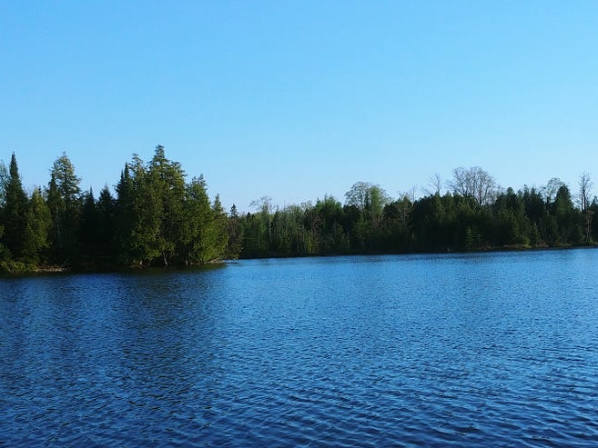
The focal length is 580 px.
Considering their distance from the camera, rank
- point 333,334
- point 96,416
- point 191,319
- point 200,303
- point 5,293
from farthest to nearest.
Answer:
1. point 5,293
2. point 200,303
3. point 191,319
4. point 333,334
5. point 96,416

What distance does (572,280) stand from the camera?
5066cm

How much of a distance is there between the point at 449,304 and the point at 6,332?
26.5 metres

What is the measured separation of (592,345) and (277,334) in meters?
13.9

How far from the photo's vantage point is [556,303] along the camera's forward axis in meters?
35.5

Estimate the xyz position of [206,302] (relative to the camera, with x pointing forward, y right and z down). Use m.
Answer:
(44.51, -7.16, 6.05)

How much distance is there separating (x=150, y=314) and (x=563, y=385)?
27539 mm

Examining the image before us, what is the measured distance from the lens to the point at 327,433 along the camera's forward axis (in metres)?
14.0

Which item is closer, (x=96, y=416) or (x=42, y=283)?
(x=96, y=416)

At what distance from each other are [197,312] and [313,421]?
2480cm

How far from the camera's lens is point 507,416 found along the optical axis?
14.6 meters

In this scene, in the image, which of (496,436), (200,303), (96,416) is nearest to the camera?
(496,436)

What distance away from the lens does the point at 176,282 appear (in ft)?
218

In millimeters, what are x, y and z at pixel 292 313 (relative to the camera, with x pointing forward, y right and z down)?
(36029, -401, 5631)

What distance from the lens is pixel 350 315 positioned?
34289 mm

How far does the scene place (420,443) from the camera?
42.8ft

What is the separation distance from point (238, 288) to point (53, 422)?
40.3 metres

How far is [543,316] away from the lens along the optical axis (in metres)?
30.4

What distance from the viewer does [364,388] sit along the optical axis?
17.9 m

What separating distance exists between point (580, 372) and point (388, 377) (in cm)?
615

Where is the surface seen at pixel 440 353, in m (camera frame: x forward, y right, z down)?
(22.45, 5.51, 5.06)

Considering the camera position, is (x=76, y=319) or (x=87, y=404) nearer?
(x=87, y=404)

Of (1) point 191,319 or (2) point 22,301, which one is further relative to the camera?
(2) point 22,301
